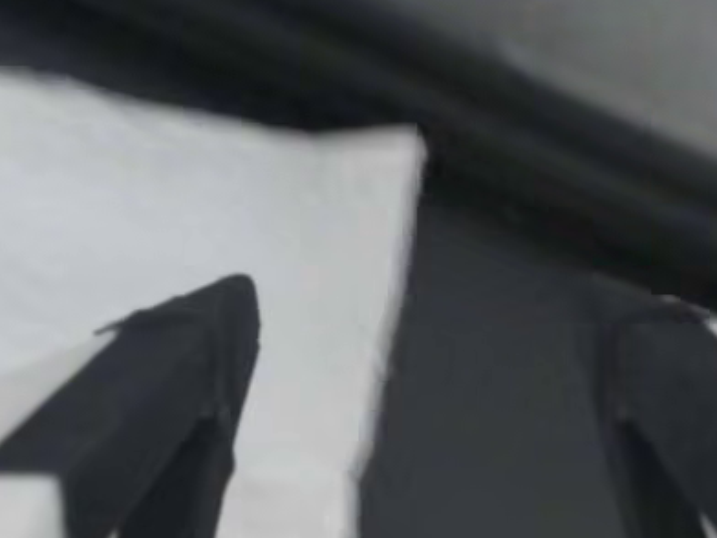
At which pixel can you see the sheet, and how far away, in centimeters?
(52, 222), 27.4 centimeters

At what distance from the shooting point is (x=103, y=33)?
0.300m

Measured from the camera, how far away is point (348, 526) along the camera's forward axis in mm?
266

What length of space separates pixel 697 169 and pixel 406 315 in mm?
91

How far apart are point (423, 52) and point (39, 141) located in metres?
0.098

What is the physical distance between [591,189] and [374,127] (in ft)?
0.197

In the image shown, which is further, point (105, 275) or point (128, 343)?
point (105, 275)

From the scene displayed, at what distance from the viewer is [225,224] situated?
0.936 ft

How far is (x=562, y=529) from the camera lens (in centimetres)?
28.3

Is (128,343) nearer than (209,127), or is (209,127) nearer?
(128,343)

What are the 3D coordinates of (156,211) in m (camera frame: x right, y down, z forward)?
(-0.048, -0.014, 0.282)

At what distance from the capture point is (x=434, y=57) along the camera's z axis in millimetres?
303

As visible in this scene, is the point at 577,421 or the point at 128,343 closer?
the point at 128,343

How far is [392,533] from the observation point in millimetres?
272

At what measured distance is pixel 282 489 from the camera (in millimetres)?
264

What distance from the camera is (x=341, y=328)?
28.3 cm

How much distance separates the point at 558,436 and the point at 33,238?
0.136 metres

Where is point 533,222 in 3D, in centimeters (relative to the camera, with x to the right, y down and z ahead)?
(4.7, -1.3, 31.3)
